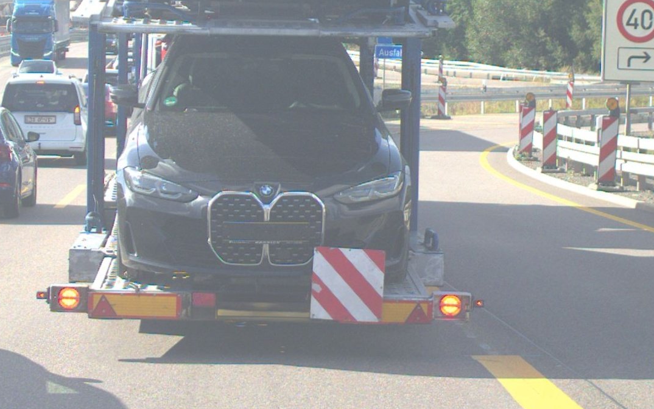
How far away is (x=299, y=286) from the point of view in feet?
45.8

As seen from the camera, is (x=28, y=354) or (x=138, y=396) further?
(x=28, y=354)

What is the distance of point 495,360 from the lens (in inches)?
503

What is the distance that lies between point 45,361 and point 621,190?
2173 centimetres

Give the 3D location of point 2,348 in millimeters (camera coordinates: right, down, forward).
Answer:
(-2056, 909, 13196)

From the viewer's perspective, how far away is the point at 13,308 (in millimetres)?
15696

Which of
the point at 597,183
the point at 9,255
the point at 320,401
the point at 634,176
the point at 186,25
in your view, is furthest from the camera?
the point at 597,183

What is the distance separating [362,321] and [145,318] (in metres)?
1.30

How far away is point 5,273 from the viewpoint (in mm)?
18545

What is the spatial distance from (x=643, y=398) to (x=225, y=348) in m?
3.04

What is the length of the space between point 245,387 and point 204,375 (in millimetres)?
394

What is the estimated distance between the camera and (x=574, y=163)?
4031cm

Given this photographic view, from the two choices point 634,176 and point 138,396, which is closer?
point 138,396

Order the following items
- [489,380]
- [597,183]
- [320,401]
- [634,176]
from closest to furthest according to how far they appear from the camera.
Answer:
1. [320,401]
2. [489,380]
3. [634,176]
4. [597,183]

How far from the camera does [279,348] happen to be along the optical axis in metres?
12.8

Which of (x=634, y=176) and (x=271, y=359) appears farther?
(x=634, y=176)

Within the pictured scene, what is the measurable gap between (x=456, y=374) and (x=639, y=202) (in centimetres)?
1930

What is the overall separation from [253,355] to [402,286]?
1.33 meters

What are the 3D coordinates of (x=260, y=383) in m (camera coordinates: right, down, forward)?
(-0.38, 1.01, 11.85)

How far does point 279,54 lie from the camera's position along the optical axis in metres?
14.2

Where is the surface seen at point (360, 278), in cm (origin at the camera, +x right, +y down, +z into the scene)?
(19, 43, 1228)

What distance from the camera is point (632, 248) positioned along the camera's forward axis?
22740 millimetres

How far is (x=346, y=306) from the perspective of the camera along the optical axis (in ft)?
40.3
